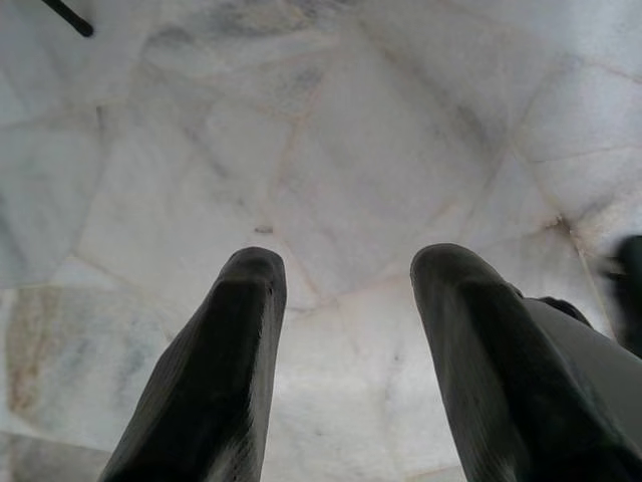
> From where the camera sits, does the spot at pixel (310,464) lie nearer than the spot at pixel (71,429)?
Yes.
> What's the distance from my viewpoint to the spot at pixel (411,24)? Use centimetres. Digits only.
61.5
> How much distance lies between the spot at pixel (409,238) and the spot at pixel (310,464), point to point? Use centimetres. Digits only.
41.8
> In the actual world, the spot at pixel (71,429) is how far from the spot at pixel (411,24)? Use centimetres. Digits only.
97.2
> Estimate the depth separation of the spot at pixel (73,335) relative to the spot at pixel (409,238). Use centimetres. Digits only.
15.3
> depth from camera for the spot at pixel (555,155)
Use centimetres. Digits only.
58.5
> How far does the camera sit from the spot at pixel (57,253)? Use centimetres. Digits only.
80.2
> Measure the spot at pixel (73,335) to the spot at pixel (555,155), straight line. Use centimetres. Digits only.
90.0
